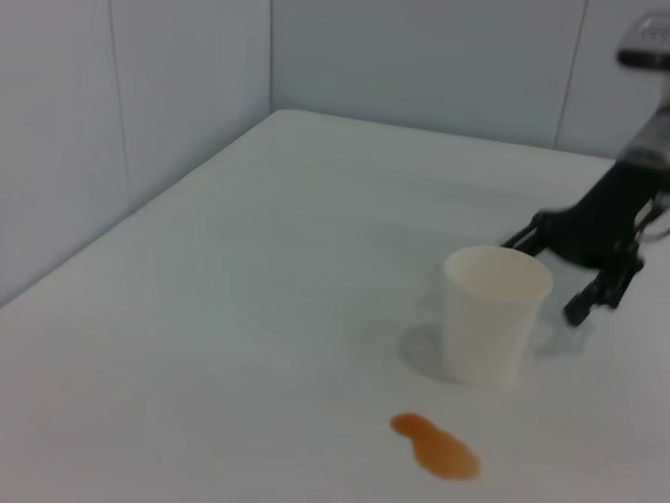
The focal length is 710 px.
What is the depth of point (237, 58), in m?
0.87
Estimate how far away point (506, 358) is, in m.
0.49
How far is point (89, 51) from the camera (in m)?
0.59
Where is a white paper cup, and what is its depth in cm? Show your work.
Location: (497, 286)
Endpoints: (496, 387), (498, 248)
Size in pixels = sqrt((498 - 496)^2 + (387 - 248)^2) = 139 px
Actual size ≈ 9.7 cm
Depth = focal length * actual size / size in pixels = 710 * 9.7 / 139 = 49.5 cm
